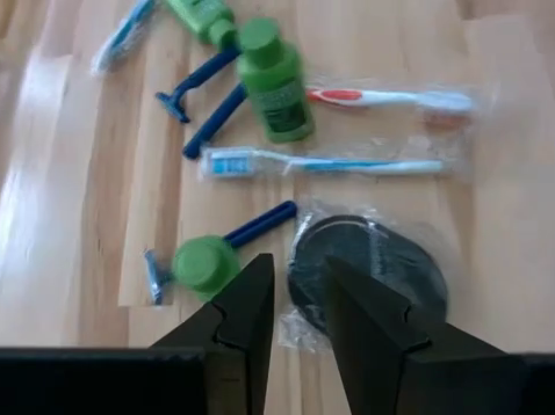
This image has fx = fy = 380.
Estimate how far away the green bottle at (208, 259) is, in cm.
17.4
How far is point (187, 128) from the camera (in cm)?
31.1
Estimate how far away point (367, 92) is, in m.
0.281
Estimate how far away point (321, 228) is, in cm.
25.6
